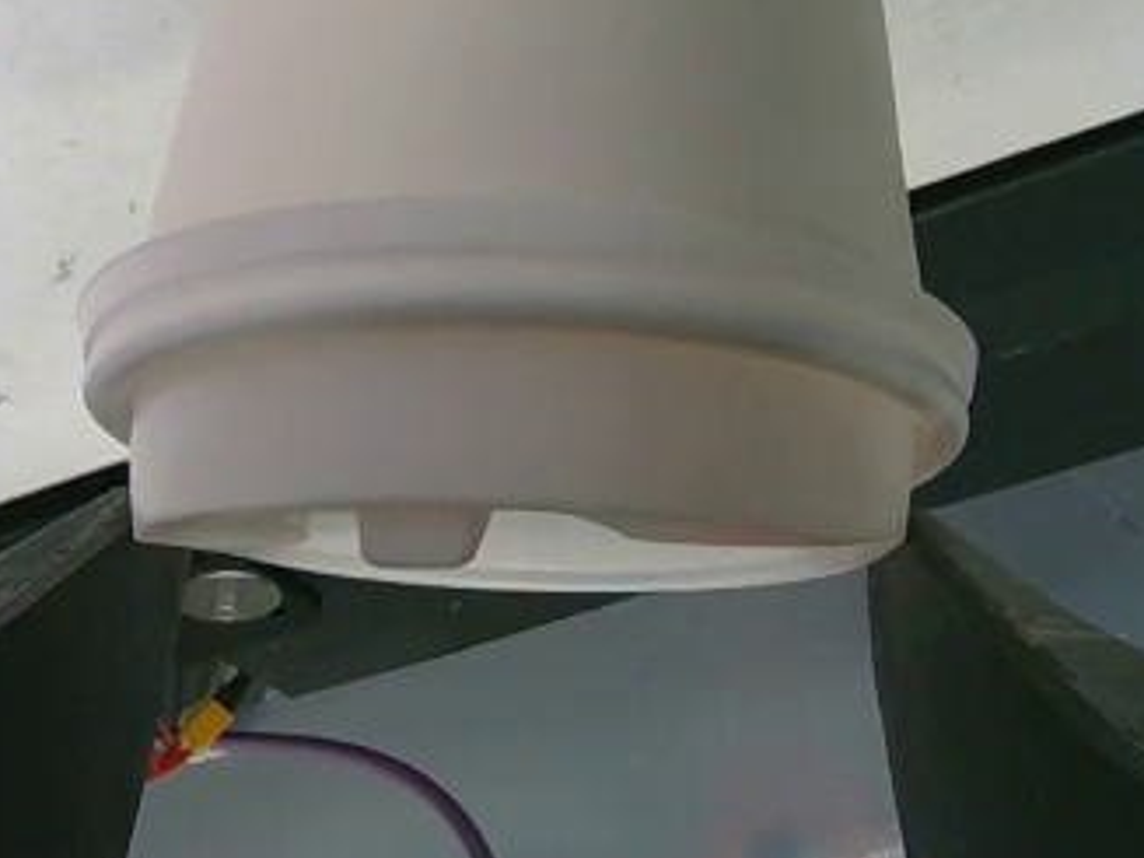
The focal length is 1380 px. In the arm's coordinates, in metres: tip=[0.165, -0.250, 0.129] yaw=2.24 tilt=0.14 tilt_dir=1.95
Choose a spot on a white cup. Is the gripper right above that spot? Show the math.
White cup: pixel (523, 285)
Going straight down, the gripper lands at: (520, 528)
Gap right in the image ≈ 0.001 m
Gap up in the image ≈ 0.049 m
Image right, in the arm's axes = (cos(yaw), sin(yaw)) = (cos(2.24), sin(2.24)) = (-0.620, 0.784)
Image up, in the arm's axes = (-sin(yaw), cos(yaw)) = (-0.784, -0.620)
Move = gap right · image right + gap up · image up = 0.001 · (-0.620, 0.784) + 0.049 · (-0.784, -0.620) = (-0.039, -0.030) m
New position = tip + move = (0.165, -0.250) + (-0.039, -0.030) = (0.126, -0.280) m
Distance to move = √((-0.039)² + (-0.030)²) = 0.049 m
Lined up (within 0.02 m)? 0.049 ≥ 0.02, so no
